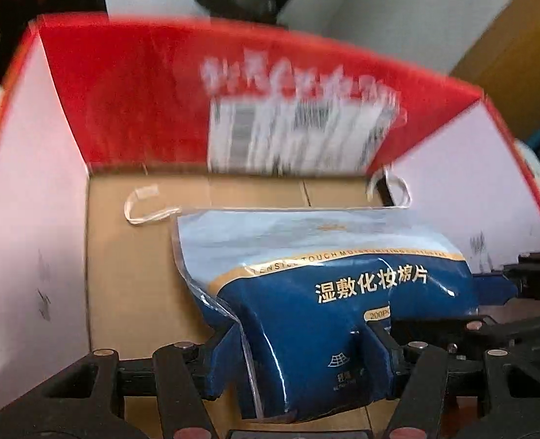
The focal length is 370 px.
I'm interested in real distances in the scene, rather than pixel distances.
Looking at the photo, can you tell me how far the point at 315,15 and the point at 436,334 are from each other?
3.705 feet

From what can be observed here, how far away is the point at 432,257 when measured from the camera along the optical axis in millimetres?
175

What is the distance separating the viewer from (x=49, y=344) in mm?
127

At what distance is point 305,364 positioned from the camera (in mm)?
138

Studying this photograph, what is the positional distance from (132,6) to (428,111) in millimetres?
537

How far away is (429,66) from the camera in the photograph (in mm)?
668

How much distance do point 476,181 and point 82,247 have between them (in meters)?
0.276

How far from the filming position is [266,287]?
5.79 inches

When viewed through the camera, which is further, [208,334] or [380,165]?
[380,165]

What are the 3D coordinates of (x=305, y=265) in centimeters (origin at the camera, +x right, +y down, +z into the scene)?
(1.5, 2.0, 15.7)

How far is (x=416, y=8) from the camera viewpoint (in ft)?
2.258

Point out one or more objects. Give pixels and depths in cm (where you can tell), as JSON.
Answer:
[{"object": "black stand", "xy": [256, 0], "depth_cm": 55.9}, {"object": "open red cardboard box", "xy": [14, 206], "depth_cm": 11.6}, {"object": "white twisted cord", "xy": [133, 218]}]

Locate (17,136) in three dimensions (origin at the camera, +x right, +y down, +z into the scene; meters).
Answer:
(-0.103, -0.035, 0.120)

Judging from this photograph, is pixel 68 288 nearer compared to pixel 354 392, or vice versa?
pixel 354 392

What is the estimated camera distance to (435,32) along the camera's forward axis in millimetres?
641

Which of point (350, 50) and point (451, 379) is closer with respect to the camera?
point (451, 379)

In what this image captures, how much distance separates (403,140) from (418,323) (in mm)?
174

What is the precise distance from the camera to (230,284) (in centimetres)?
14.9
